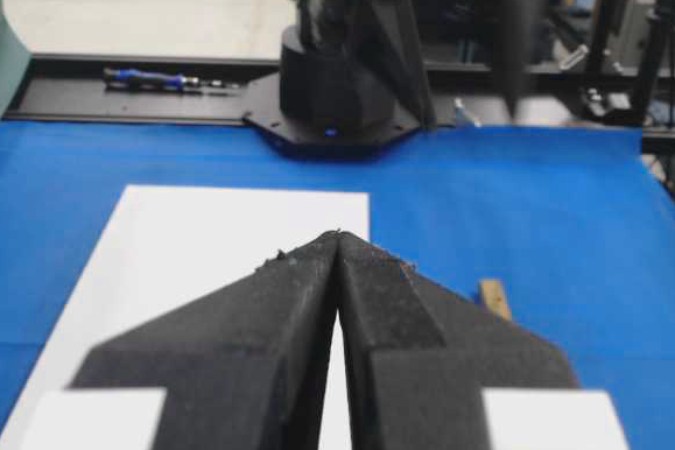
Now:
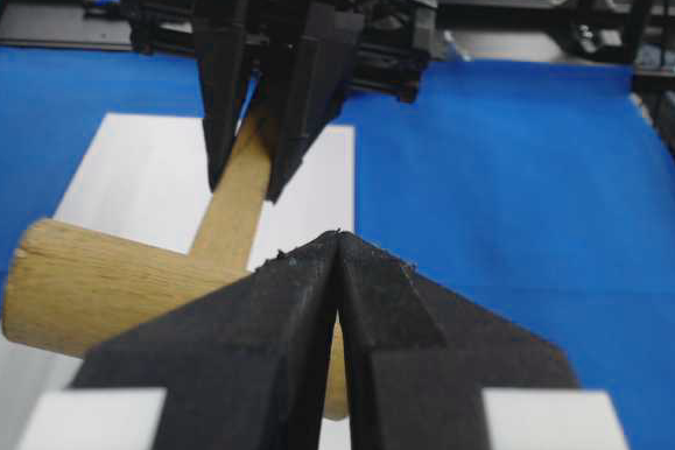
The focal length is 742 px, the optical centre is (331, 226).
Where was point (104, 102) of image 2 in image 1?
[124, 175]
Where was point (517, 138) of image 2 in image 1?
[529, 202]
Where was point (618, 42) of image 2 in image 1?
[627, 105]
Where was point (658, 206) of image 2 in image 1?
[672, 268]
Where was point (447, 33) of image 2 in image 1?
[457, 100]
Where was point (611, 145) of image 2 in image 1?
[623, 207]
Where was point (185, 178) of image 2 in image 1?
[203, 249]
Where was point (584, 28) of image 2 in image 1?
[593, 92]
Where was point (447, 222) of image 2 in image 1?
[461, 287]
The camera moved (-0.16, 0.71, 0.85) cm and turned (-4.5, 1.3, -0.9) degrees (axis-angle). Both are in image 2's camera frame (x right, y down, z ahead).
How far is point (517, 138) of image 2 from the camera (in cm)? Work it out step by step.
Match in image 1: (529, 202)
Lens distortion: small
With the camera's turn undone = (529, 202) rotated by (4.5, -1.3, 0.9) degrees = (513, 147)
Disparity in y = 147 - 138 = 9 px, too small to triangulate
Depth ~ 67.7 cm
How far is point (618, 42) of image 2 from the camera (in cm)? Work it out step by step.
Match in image 1: (627, 105)
Lens distortion: small
With the camera's turn undone = (627, 105) rotated by (4.5, -1.3, 0.9) degrees = (614, 50)
Disparity in y = 50 - 42 = 8 px, too small to triangulate
Depth ~ 85.8 cm
